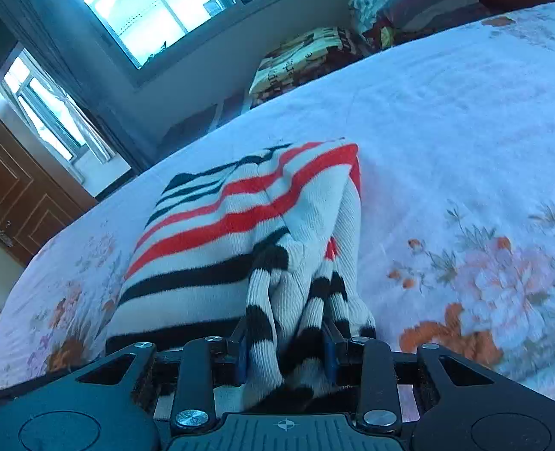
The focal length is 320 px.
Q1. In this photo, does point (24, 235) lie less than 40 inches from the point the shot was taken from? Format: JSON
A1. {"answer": false}

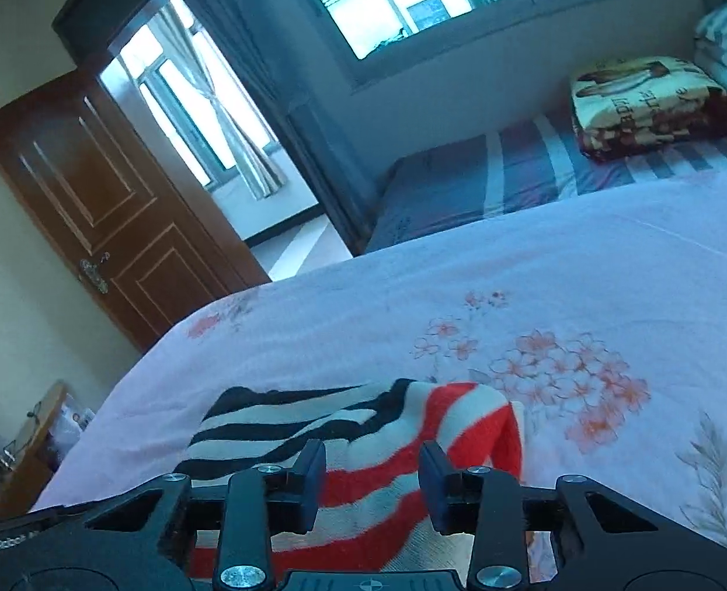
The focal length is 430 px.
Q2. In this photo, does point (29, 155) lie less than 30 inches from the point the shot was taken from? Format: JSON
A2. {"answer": false}

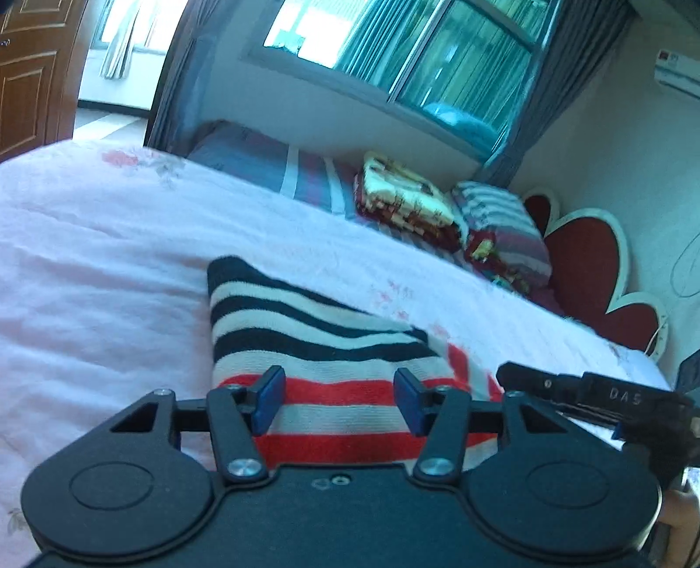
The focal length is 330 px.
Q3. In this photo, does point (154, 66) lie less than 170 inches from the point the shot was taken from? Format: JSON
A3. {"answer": true}

